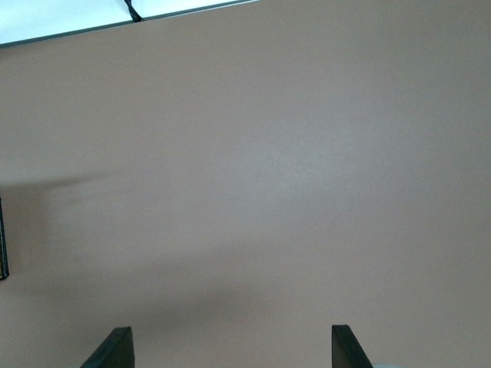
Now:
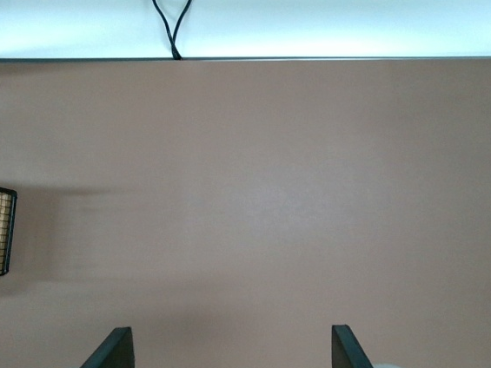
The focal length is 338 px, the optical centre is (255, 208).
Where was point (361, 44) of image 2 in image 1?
out of view
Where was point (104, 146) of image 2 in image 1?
[78, 130]
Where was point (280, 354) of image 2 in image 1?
[296, 317]
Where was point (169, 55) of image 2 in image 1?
[128, 17]
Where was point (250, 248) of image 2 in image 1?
[249, 214]
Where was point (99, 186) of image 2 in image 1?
[81, 173]
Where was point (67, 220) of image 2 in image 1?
[56, 214]
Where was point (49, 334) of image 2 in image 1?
[61, 330]
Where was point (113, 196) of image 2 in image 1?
[97, 182]
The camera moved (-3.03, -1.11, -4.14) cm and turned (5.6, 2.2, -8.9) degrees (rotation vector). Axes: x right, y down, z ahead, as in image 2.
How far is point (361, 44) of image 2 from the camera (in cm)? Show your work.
Same point in image 1: out of view, so can't triangulate
Depth: about 67.7 cm
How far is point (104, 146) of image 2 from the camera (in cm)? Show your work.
Same point in image 1: (78, 130)
Lens distortion: small
With the camera's turn undone = (78, 130) rotated by (-5.6, -2.2, 8.9) degrees = (77, 136)
Disparity in x = 77 - 104 = -27 px
Pixels from centre = 77 - 255 = -178 px
Depth = (focal length * move right - pixels from centre * move ahead) / disparity = (338 * (-3.03) - (-178) * (-4.14)) / (-27) = (-1024.14 - 736.92) / (-27) = -1761.06 / (-27) = 65.2 cm
